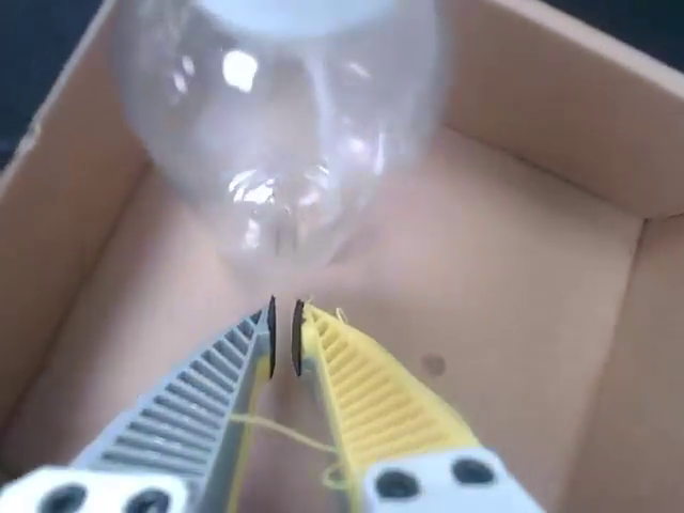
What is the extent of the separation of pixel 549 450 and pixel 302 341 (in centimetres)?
10.9

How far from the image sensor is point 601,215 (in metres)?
0.20

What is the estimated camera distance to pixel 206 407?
0.09 meters

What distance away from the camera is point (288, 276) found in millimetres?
181

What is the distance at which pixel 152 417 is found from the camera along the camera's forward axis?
0.09 metres

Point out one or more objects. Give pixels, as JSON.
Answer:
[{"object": "cardboard box", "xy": [557, 118]}, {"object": "clear bottle", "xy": [284, 160]}]

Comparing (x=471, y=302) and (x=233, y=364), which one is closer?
(x=233, y=364)

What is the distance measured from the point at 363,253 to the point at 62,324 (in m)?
0.11

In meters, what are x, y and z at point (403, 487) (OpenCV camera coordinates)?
(0.010, 0.036, 0.076)

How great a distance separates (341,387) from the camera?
9.9cm

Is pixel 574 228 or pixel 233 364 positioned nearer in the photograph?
pixel 233 364

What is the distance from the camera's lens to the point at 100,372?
172 millimetres

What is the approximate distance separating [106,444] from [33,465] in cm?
11.0

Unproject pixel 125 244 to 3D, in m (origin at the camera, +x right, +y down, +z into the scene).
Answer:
(-0.083, -0.004, 0.185)

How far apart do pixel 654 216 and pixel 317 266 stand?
13.3cm

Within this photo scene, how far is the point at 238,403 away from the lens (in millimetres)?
99

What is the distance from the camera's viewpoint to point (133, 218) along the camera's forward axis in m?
0.19
